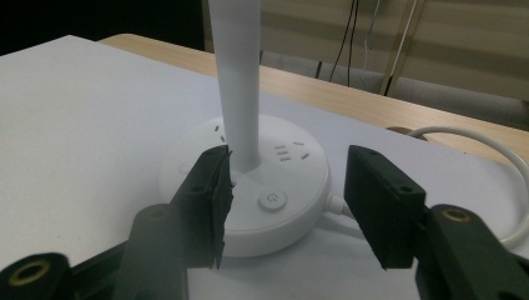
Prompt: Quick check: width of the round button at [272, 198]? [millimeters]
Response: About 16mm, judging by the image.

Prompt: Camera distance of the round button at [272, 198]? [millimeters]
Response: Its depth is about 156mm.

